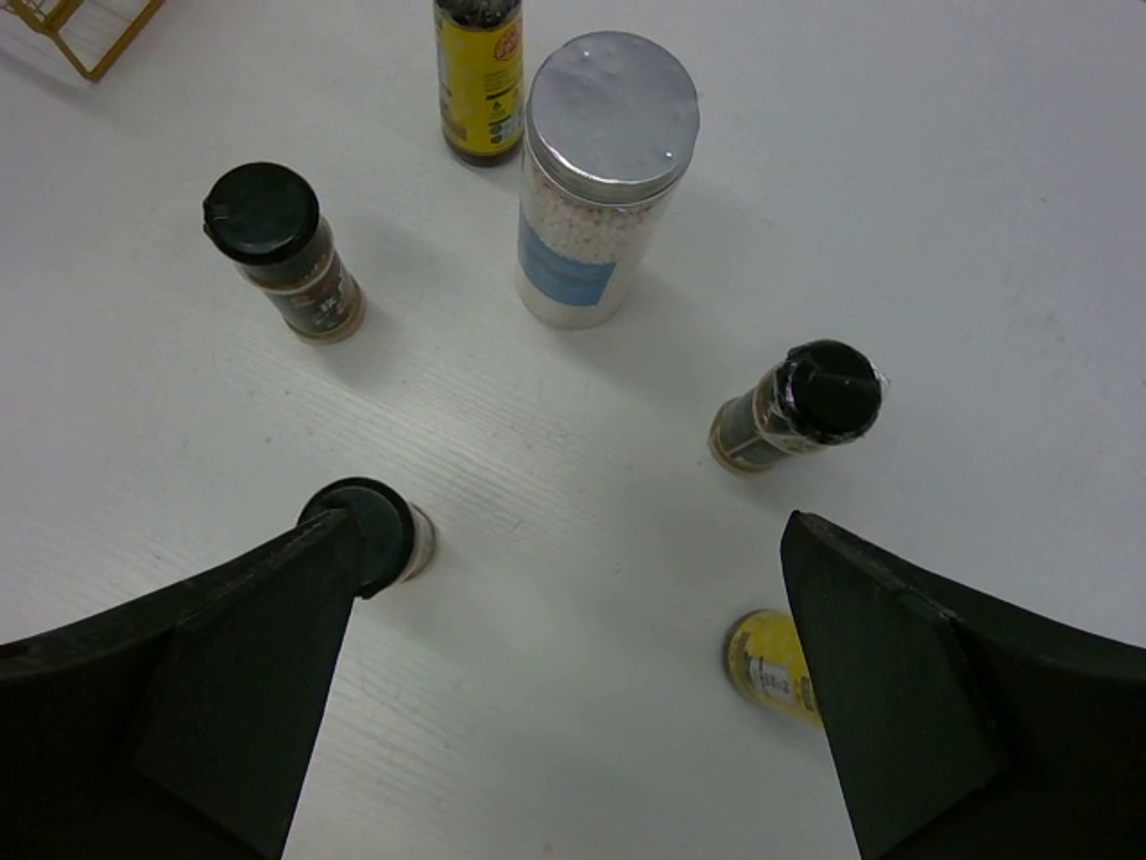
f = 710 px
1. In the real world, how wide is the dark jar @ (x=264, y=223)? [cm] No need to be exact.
4 centimeters
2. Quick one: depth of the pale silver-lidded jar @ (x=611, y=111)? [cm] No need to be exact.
23 centimeters
